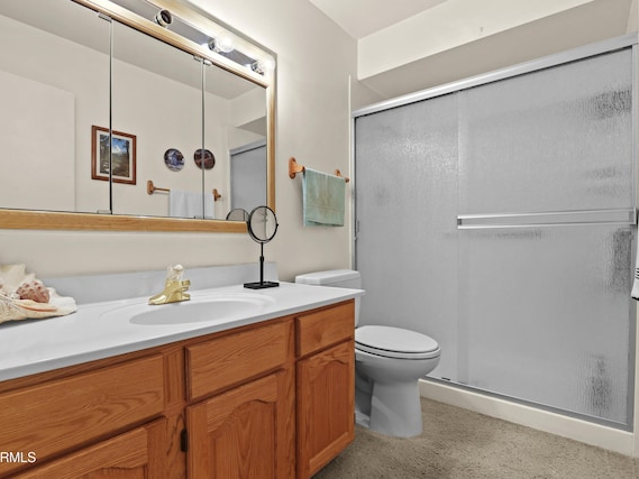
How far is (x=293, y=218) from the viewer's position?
2074 millimetres

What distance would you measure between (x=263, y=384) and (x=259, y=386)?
1cm

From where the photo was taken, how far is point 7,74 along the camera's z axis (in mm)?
1058

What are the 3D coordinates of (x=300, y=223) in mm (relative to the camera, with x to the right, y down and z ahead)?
(-119, -96, 2122)

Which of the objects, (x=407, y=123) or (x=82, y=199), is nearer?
(x=82, y=199)

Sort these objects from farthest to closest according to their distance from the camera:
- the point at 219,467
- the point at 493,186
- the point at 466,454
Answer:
the point at 493,186 → the point at 466,454 → the point at 219,467

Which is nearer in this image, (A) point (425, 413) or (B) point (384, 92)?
(A) point (425, 413)

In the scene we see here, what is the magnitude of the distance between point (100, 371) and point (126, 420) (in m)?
0.14

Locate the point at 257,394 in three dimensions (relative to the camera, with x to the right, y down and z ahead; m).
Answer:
(-0.19, 0.49, 1.08)

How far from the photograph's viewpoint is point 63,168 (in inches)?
46.2

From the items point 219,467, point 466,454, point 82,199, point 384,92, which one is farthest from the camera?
point 384,92

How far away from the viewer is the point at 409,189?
7.73 feet

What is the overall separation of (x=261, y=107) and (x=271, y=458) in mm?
1621

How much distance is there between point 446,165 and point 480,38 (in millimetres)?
800

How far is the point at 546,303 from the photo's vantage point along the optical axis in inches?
73.7

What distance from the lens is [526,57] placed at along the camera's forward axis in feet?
7.74

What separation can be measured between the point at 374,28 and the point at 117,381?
2.69 m

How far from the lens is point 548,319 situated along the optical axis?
187 cm

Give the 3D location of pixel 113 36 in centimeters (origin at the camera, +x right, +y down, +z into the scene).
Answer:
(-78, -77, 130)

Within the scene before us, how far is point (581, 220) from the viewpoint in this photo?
5.82 feet

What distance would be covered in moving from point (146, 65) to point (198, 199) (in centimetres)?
57

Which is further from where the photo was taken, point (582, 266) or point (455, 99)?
point (455, 99)

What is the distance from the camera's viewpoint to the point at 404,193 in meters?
2.37
